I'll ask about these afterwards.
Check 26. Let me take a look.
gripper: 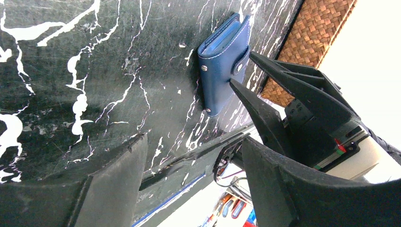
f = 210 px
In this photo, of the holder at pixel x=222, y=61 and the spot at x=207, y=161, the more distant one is the spot at x=207, y=161.
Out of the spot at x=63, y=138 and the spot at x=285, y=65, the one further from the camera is the spot at x=285, y=65.
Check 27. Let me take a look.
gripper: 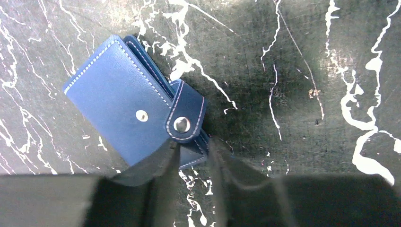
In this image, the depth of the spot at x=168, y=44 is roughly 14 cm.
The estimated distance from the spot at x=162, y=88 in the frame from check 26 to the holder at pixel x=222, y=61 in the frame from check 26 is 7 cm.
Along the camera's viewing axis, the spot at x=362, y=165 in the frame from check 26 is 16 cm out.
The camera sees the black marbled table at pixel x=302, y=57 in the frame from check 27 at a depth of 12 cm.
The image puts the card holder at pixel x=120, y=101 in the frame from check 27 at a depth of 14 cm.
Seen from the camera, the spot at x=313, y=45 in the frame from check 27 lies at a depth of 11 cm.
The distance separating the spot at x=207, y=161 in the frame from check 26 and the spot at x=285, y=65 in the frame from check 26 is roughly 25 cm.
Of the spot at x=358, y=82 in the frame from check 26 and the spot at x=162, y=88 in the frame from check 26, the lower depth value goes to the spot at x=162, y=88 in the frame from check 26.
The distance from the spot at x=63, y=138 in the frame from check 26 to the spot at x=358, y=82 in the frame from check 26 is 76 cm.
